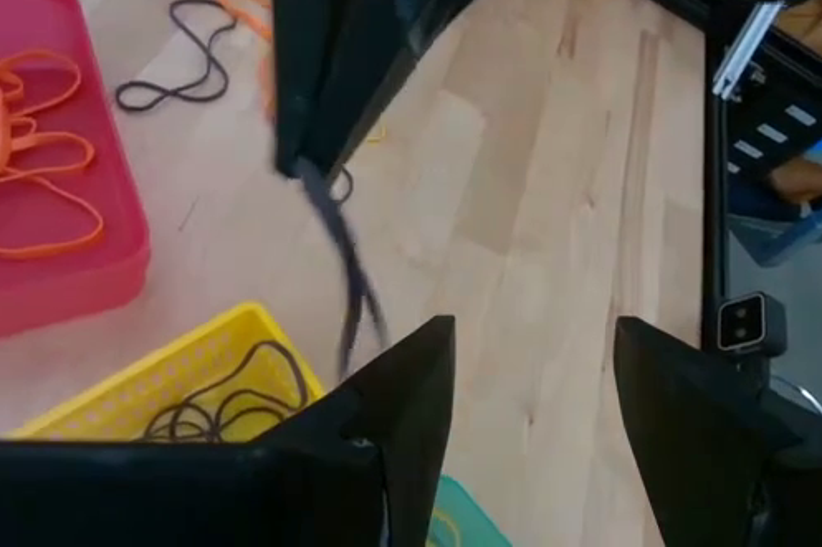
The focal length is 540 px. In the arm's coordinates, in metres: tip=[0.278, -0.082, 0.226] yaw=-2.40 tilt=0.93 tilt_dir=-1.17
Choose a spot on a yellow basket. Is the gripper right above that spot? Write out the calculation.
Yellow basket: pixel (111, 412)
Spot straight below the gripper: (324, 477)
Gap right in the picture ~ -0.104 m
Gap up in the picture ~ 0.019 m
Picture right, in the arm's axes = (cos(yaw), sin(yaw)) = (cos(-2.40), sin(-2.40)) = (-0.737, -0.675)
Picture up, in the arm's axes = (-sin(yaw), cos(yaw)) = (0.675, -0.737)
Move = gap right * picture right + gap up * picture up = -0.104 * (-0.737, -0.675) + 0.019 * (0.675, -0.737) = (0.089, 0.056) m
Goal = tip + move = (0.278, -0.082) + (0.089, 0.056) = (0.367, -0.026) m
Distance to move = sqrt(0.089**2 + 0.056**2) = 0.105 m
Lined up (within 0.02 m)? 0.105 >= 0.02, so no
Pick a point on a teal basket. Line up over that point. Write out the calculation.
Teal basket: pixel (460, 516)
Spot straight below the gripper: (324, 477)
Gap right in the picture ~ 0.063 m
Gap up in the picture ~ -0.020 m
Picture right, in the arm's axes = (cos(yaw), sin(yaw)) = (cos(-2.40), sin(-2.40)) = (-0.737, -0.675)
Picture up, in the arm's axes = (-sin(yaw), cos(yaw)) = (0.675, -0.737)
Move = gap right * picture right + gap up * picture up = 0.063 * (-0.737, -0.675) + (-0.020) * (0.675, -0.737) = (-0.060, -0.028) m
Goal = tip + move = (0.278, -0.082) + (-0.060, -0.028) = (0.218, -0.110) m
Distance to move = sqrt((-0.060)**2 + (-0.028)**2) = 0.066 m
Lined up before the move (within 0.02 m)? 0.066 >= 0.02, so no
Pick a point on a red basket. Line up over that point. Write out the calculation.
Red basket: pixel (12, 2)
Spot straight below the gripper: (324, 477)
Gap right in the picture ~ -0.208 m
Gap up in the picture ~ 0.226 m
Picture right, in the arm's axes = (cos(yaw), sin(yaw)) = (cos(-2.40), sin(-2.40)) = (-0.737, -0.675)
Picture up, in the arm's axes = (-sin(yaw), cos(yaw)) = (0.675, -0.737)
Move = gap right * picture right + gap up * picture up = -0.208 * (-0.737, -0.675) + 0.226 * (0.675, -0.737) = (0.306, -0.026) m
Goal = tip + move = (0.278, -0.082) + (0.306, -0.026) = (0.584, -0.108) m
Distance to move = sqrt(0.306**2 + (-0.026)**2) = 0.307 m
Lined up before the move (within 0.02 m)? 0.307 >= 0.02, so no
